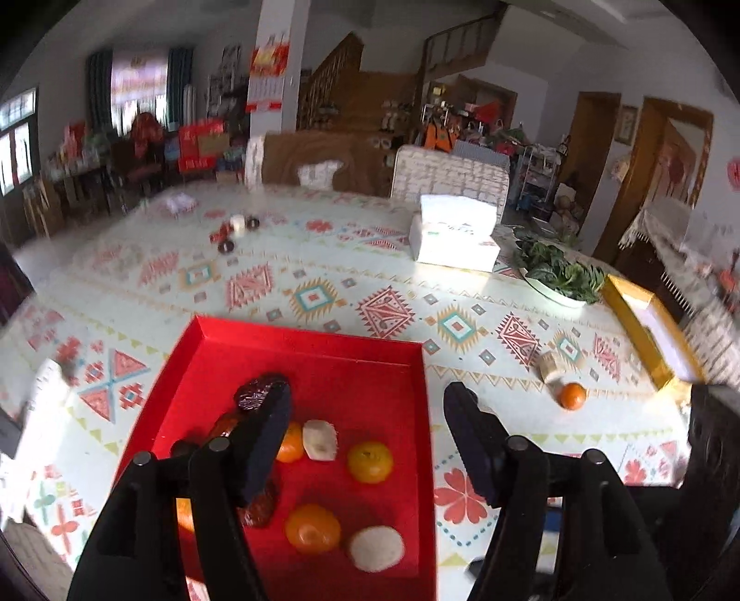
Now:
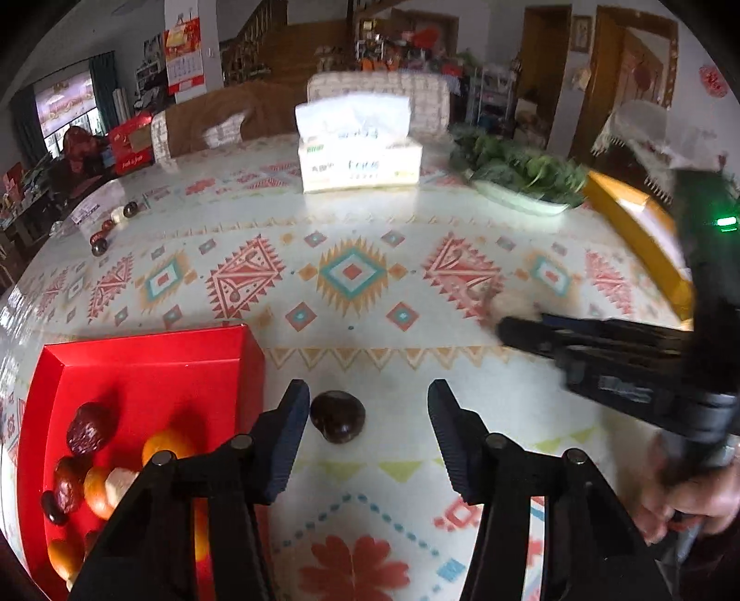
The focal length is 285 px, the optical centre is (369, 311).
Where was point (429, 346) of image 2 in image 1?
[501, 375]
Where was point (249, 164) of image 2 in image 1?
[358, 220]
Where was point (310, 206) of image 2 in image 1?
[422, 274]
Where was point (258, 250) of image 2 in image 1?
[392, 297]
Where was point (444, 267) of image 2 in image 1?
[508, 333]
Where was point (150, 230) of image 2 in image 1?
[281, 251]
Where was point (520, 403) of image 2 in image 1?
[547, 413]
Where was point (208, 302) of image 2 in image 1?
[362, 324]
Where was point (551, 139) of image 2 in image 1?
[584, 226]
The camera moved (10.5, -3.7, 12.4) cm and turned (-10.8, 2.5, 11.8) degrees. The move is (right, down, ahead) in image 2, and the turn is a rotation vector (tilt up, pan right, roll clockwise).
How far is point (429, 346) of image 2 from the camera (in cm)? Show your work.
Match in image 1: (501, 375)
Lens distortion: too large to triangulate
Depth: about 18.2 cm
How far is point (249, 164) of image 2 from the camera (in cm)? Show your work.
Match in image 1: (358, 220)
Lens distortion: too large to triangulate
Depth: about 38.8 cm
